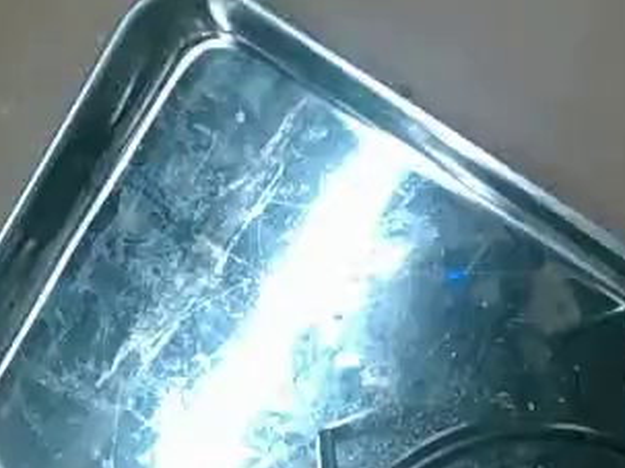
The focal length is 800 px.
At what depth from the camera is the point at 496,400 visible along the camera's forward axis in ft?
0.85

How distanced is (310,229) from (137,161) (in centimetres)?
6.5

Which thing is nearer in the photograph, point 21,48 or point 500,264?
point 500,264

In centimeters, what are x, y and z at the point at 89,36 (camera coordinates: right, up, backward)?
(-7.5, 6.7, -29.3)

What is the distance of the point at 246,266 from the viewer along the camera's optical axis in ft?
0.91

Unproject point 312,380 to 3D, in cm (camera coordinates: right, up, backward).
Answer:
(0.0, -5.0, -27.2)

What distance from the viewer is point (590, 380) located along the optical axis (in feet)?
0.83

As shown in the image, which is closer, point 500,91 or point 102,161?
point 500,91

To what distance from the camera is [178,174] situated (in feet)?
0.93

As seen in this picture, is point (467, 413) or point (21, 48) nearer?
point (467, 413)

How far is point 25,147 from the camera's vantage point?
0.30m

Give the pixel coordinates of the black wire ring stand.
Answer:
[539,438]

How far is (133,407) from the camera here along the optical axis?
0.28m

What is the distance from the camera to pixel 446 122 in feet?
0.87

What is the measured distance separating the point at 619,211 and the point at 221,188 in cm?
13.3

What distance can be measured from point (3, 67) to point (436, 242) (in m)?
0.16

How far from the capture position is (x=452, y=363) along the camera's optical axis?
0.26 m

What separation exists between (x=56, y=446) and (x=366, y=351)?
0.386 feet

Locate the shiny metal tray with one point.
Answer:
[207, 308]
